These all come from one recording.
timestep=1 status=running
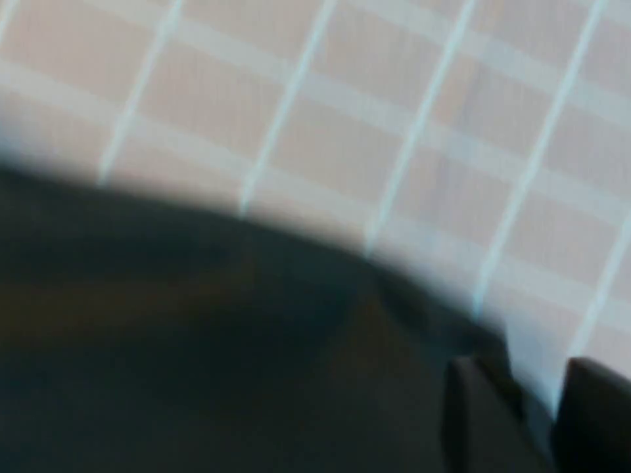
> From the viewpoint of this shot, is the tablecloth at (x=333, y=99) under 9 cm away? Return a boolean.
false
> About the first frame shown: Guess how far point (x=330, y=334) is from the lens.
21.7 cm
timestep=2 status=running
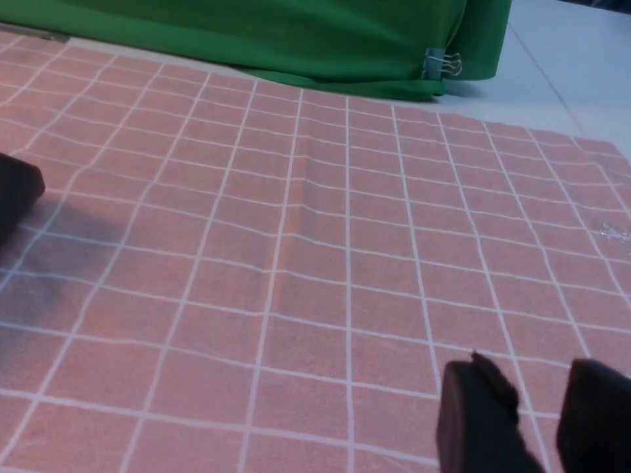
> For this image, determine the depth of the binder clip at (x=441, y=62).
66.3 cm
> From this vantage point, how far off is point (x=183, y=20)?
61.6 cm
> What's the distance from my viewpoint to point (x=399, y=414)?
29.0 cm
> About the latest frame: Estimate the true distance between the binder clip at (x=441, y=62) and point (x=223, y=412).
50.7 cm
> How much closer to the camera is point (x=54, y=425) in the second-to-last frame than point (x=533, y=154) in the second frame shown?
37.2 cm
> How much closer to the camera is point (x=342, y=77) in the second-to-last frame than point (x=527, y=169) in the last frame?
33.7 cm
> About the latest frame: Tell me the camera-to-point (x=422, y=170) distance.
51.4 cm
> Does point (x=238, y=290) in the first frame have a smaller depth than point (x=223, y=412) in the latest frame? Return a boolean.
true
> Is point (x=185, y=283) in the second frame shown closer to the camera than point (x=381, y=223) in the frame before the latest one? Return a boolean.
false
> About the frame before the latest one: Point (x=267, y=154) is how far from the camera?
20.7 cm
